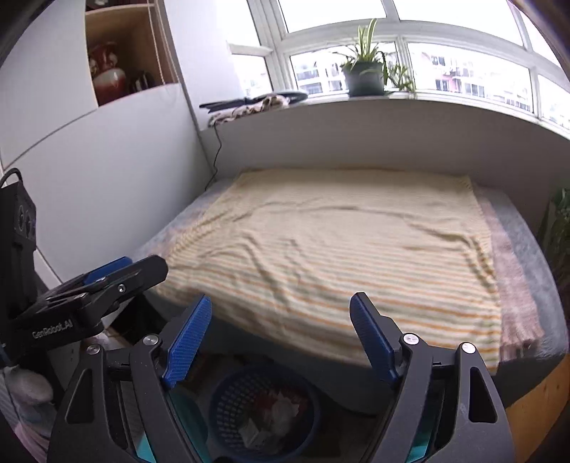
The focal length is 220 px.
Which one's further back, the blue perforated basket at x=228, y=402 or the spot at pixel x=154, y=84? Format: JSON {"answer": "spot at pixel x=154, y=84"}
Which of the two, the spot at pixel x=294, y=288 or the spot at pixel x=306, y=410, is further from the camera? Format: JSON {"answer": "spot at pixel x=306, y=410"}
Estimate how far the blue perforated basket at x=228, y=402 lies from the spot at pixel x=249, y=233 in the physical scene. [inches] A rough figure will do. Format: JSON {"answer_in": 17}
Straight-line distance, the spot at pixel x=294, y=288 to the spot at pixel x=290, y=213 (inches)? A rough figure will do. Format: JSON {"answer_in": 7}
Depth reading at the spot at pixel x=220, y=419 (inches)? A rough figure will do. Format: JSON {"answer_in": 14}
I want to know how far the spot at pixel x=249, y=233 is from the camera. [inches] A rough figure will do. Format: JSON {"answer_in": 14}
